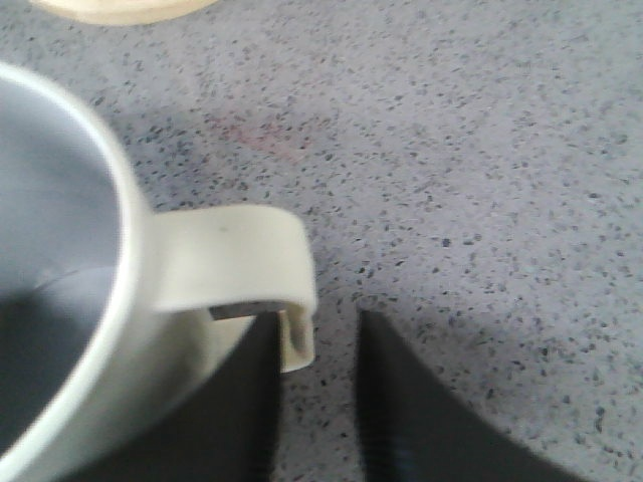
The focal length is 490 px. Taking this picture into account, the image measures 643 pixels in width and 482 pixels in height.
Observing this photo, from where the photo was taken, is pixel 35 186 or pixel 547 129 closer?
pixel 35 186

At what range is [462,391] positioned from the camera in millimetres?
160

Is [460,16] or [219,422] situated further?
[460,16]

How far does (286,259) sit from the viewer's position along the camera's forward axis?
0.303ft

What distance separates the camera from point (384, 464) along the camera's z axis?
0.256 ft

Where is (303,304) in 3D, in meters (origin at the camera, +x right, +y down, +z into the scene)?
(-0.003, 0.015, 0.096)

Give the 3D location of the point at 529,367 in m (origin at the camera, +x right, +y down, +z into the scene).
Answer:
(0.069, 0.045, 0.163)

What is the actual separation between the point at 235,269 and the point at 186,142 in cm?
12.5

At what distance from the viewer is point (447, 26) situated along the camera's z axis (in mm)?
230

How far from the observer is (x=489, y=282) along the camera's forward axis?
176mm

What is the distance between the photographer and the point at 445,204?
0.19 m

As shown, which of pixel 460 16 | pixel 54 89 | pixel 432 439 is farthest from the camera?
pixel 460 16

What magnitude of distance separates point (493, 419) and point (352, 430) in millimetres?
45

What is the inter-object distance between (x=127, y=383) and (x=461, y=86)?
0.18 meters

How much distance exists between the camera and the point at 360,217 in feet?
0.61

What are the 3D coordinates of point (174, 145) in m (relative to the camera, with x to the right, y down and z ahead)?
(-0.058, -0.034, 0.199)

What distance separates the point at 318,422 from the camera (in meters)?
0.15

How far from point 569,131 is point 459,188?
5.5 cm

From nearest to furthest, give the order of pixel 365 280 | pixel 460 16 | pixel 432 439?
1. pixel 432 439
2. pixel 365 280
3. pixel 460 16

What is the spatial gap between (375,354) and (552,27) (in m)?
0.21

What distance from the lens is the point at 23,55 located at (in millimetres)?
219

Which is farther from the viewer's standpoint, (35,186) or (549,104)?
(549,104)

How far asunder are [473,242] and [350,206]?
0.05 meters
